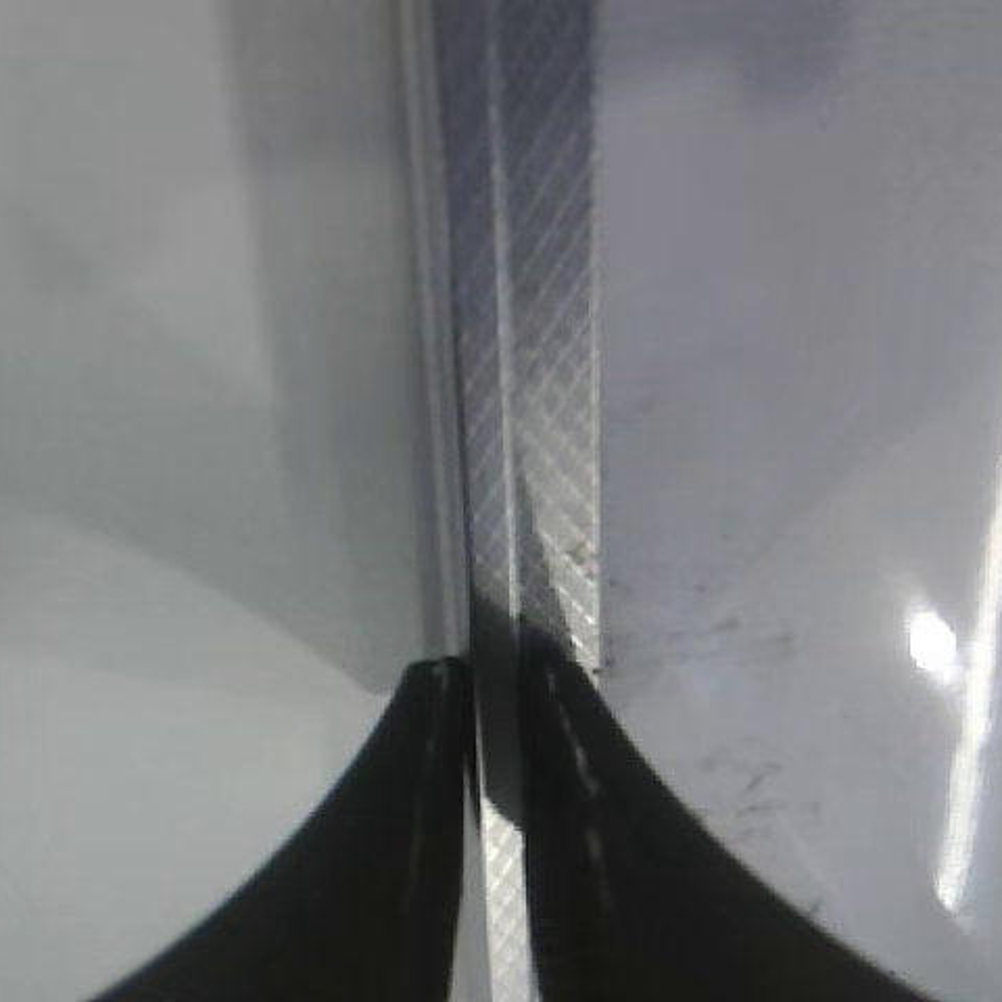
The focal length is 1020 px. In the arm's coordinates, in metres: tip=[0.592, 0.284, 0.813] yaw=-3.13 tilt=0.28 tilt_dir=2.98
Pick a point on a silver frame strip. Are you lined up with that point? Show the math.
Silver frame strip: pixel (529, 376)
Spot straight below the gripper: (495, 737)
Gap right in the picture ~ 0.004 m
Gap up in the picture ~ 0.042 m
Picture right, in the arm's axes = (cos(yaw), sin(yaw)) = (cos(-3.13), sin(-3.13)) = (-1.000, -0.012)
Picture up, in the arm's axes = (-sin(yaw), cos(yaw)) = (0.012, -1.000)
Move = gap right * picture right + gap up * picture up = 0.004 * (-1.000, -0.012) + 0.042 * (0.012, -1.000) = (-0.003, -0.042) m
New position = tip + move = (0.592, 0.284) + (-0.003, -0.042) = (0.589, 0.242) m
Length of the move = sqrt((-0.003)**2 + (-0.042)**2) = 0.042 m
Lined up (within 0.02 m)? 0.042 >= 0.02, so no
